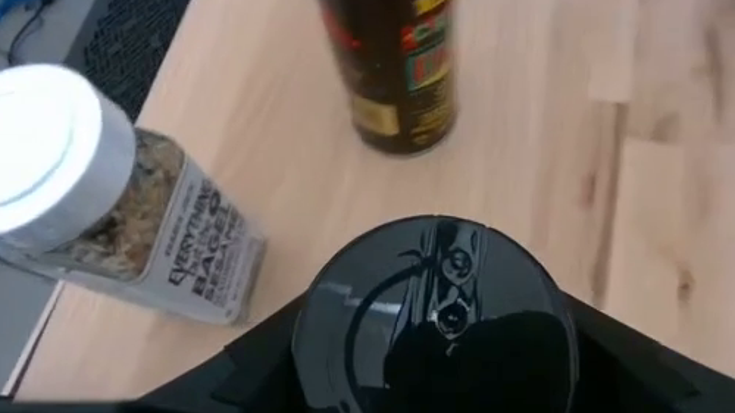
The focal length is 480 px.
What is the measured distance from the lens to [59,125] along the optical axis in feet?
0.355

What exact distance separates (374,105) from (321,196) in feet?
0.166

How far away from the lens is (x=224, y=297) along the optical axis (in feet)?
0.569

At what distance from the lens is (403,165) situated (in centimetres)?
21.5

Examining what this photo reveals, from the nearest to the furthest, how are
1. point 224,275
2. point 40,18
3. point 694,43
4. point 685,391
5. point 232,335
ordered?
point 685,391 < point 224,275 < point 232,335 < point 694,43 < point 40,18

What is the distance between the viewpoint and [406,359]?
70 millimetres

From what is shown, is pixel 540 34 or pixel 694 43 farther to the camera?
pixel 694 43

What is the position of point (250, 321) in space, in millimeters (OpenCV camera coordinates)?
(-48, 47, 195)

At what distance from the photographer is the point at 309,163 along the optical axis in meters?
0.221

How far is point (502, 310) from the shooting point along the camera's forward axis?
71 millimetres

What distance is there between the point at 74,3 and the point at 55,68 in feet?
6.061

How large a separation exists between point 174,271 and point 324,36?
15.8 cm

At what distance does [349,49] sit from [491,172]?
0.279 ft

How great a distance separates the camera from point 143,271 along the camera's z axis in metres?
0.129

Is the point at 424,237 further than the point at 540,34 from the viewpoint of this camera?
No

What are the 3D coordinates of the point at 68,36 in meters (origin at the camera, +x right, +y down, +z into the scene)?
(-0.942, -0.536, 1.558)

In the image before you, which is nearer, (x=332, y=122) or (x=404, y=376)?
(x=404, y=376)

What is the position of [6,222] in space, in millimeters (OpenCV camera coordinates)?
(-75, 4, 102)

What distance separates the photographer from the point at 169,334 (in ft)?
0.651

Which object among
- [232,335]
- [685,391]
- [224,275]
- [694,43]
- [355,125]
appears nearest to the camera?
[685,391]

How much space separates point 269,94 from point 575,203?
23.7 cm

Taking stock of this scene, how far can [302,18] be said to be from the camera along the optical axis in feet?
0.844

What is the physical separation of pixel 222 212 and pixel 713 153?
36.7 centimetres
